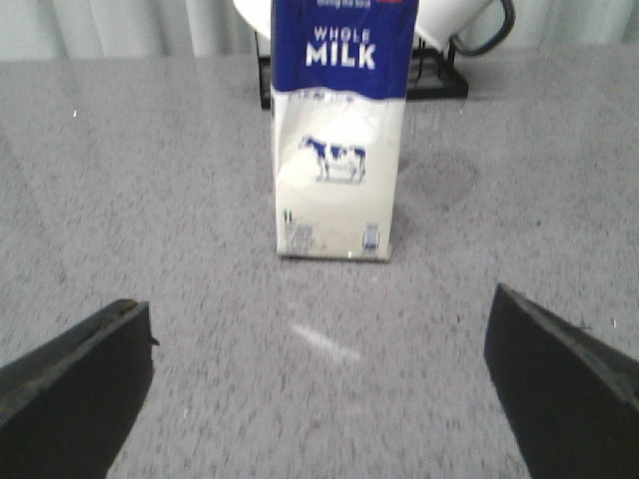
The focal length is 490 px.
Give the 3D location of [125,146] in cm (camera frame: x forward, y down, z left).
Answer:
(46.4, -6.7, 18.4)

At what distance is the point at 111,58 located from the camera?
667 mm

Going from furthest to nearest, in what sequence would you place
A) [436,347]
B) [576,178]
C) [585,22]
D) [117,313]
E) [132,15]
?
[585,22], [132,15], [576,178], [436,347], [117,313]

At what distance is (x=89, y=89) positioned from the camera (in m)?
0.584

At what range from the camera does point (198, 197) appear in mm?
391

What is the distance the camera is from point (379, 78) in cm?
25.1

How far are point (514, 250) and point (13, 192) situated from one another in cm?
39.0

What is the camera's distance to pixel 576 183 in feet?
1.303

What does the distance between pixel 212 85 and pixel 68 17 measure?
22.4 centimetres

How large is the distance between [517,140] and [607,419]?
0.431 meters

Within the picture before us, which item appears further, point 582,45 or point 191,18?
point 582,45

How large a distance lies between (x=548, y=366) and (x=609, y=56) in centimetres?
70.5

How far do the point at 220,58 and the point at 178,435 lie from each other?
1.788 feet

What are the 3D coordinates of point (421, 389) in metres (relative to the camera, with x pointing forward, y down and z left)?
(0.245, 0.086, -0.051)

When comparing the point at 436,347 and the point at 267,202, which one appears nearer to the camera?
the point at 436,347

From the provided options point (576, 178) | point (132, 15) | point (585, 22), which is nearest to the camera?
point (576, 178)

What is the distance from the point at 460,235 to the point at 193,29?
1.591 feet

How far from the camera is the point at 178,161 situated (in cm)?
44.0

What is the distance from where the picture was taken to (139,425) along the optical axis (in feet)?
0.763

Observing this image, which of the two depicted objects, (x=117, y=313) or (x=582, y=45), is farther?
(x=582, y=45)

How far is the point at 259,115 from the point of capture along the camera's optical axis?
518 mm

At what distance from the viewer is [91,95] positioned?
1.859 feet

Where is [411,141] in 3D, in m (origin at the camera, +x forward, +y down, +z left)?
(0.464, -0.072, -0.087)
